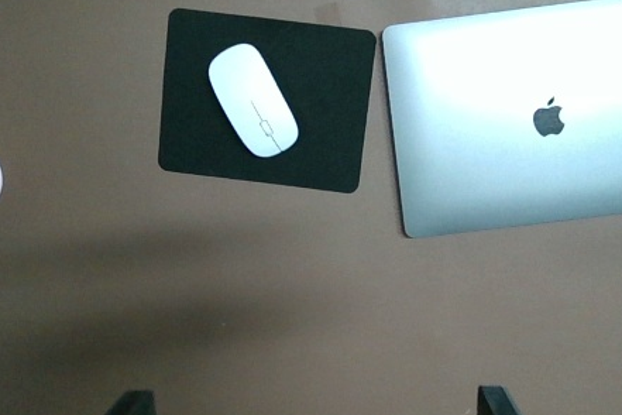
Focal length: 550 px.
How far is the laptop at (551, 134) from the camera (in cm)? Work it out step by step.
Real span ≈ 21.0 cm
Edges: (537, 7), (562, 219)
Span in the image = sqrt((562 - 537)^2 + (219 - 7)^2) = 213 px
Distance from the camera = focal length * real span / span in the image = 550 * 21.0 / 213 = 54.2 cm
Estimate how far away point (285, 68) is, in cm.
54.0
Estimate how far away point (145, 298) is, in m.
0.578
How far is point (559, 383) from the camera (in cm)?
58.1
